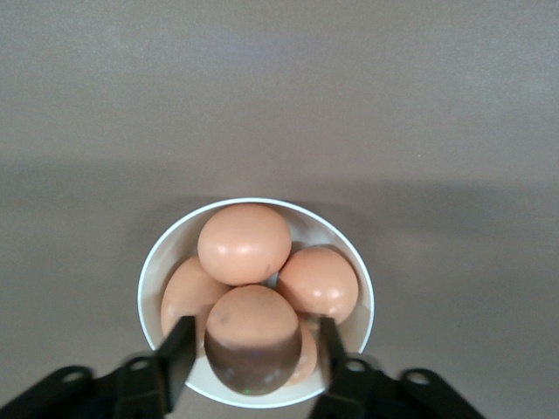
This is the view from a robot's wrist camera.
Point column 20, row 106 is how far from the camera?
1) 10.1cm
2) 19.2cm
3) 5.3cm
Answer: 2) 19.2cm
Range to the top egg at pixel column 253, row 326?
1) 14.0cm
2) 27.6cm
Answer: 1) 14.0cm
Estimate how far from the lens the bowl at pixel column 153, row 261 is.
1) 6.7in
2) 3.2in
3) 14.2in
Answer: 1) 6.7in
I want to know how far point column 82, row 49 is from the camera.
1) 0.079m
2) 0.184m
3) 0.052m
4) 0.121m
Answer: 2) 0.184m
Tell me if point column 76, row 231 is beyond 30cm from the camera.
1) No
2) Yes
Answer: 1) No
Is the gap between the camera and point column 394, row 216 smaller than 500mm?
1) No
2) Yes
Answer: 2) Yes
